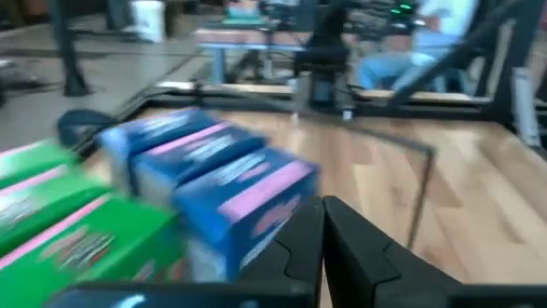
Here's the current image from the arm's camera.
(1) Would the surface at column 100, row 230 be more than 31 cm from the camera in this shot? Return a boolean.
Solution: False
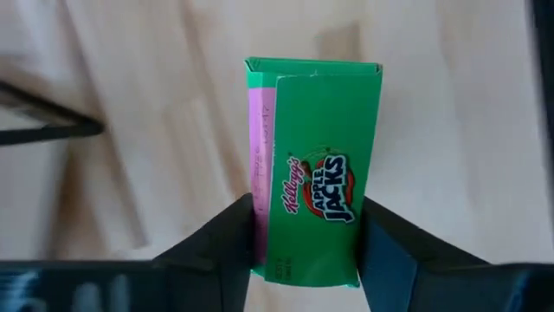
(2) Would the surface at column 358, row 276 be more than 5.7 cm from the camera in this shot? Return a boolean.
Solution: True
